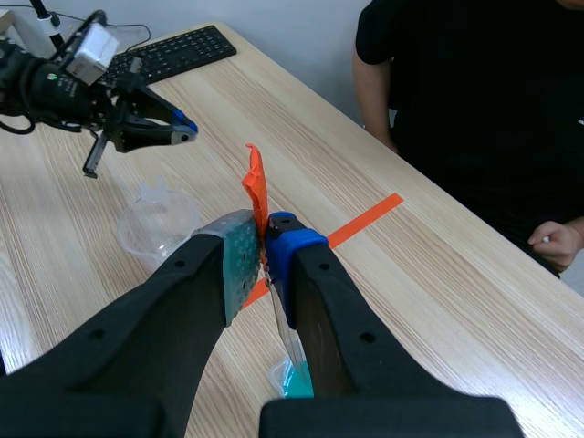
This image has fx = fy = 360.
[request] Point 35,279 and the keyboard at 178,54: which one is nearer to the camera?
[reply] Point 35,279.
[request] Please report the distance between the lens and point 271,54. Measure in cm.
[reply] 91.2 cm.
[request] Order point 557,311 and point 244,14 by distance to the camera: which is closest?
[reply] Point 557,311.
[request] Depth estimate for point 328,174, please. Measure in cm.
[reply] 57.2 cm.
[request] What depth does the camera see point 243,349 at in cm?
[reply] 41.3 cm.
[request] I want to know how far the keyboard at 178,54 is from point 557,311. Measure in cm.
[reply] 79.9 cm.
